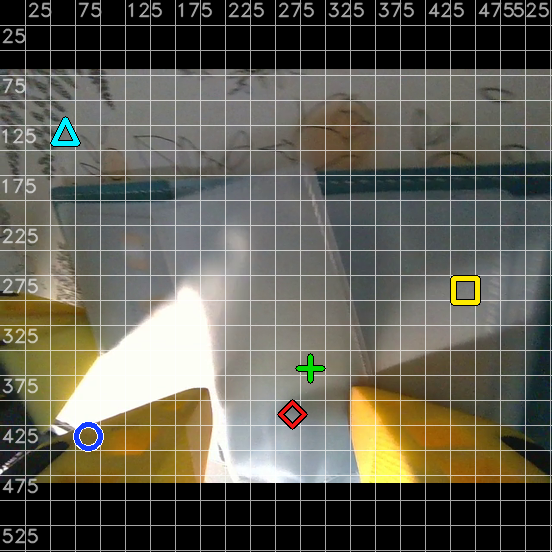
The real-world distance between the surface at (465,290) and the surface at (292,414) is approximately 6 cm.
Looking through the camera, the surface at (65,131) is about 11 cm away.
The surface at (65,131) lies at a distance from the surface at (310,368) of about 11 cm.
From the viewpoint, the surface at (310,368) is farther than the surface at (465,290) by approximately 2 cm.
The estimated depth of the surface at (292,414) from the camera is 10 cm.
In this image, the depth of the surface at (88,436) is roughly 7 cm.
